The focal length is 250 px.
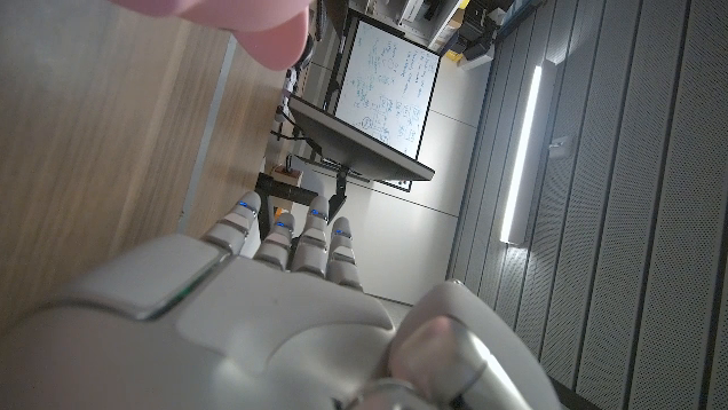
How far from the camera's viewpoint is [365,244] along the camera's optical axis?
7.564ft

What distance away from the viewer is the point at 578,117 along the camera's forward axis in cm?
156.9

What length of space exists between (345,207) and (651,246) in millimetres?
1827

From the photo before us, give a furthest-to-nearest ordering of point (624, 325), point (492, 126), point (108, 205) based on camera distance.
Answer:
1. point (492, 126)
2. point (624, 325)
3. point (108, 205)

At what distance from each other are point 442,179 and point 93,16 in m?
2.518

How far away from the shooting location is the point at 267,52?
0.121 metres

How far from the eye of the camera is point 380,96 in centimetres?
213.2

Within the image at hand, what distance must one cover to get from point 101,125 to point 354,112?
205.6 cm

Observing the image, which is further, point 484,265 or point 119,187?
point 484,265

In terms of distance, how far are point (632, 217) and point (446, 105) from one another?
1.678m

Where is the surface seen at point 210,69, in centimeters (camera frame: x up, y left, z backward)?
(11.5, 14.1, -23.2)

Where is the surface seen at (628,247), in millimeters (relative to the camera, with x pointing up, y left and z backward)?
(-182, -1203, -1174)

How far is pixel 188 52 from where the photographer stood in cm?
19.5

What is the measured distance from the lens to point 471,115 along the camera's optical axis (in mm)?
2554

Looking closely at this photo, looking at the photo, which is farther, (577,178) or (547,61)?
(547,61)

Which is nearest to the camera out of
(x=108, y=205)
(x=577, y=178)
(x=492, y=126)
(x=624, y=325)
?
(x=108, y=205)

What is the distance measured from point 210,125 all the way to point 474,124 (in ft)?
8.854

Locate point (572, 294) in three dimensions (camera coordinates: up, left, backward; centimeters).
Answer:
(-43.7, -109.5, -134.4)

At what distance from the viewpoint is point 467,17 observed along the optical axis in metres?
2.177

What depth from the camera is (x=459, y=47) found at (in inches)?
95.43

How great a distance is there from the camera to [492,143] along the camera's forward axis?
7.495 feet

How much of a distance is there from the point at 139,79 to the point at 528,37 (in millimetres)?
2822

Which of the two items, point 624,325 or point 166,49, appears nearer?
point 166,49
